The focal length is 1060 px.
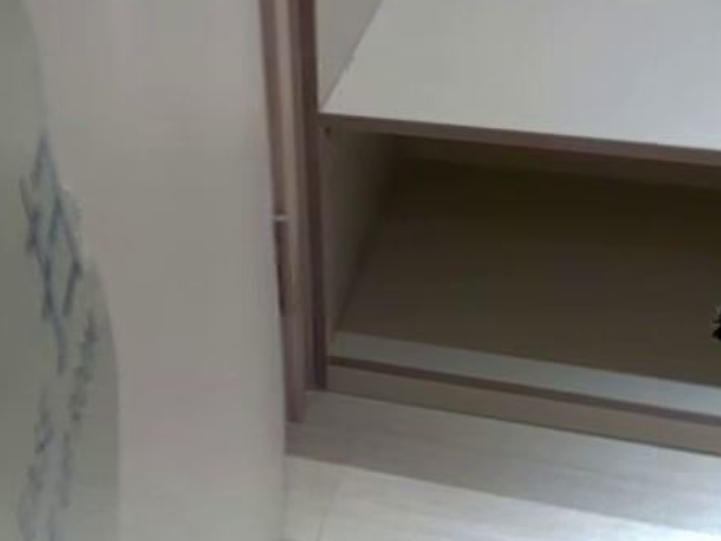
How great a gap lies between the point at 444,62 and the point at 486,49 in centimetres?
5.9

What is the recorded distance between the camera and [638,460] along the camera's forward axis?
128.4cm

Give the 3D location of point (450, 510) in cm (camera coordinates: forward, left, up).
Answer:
(120.5, -9.8, -27.3)

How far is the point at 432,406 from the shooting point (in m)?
1.31

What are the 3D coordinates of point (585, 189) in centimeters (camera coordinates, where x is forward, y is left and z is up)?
(161.0, -32.2, 11.7)

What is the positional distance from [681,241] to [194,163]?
39.93 inches

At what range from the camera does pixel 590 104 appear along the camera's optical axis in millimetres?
1146

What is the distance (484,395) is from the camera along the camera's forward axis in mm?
1287

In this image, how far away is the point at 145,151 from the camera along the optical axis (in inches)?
20.94

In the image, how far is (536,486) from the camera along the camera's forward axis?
1242 mm

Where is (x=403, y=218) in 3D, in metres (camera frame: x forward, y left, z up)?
(1.525, -0.055, 0.072)

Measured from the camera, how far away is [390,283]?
141.2cm

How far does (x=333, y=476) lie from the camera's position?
1.23 m

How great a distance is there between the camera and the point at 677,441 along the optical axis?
1293 mm

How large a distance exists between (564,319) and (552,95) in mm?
328
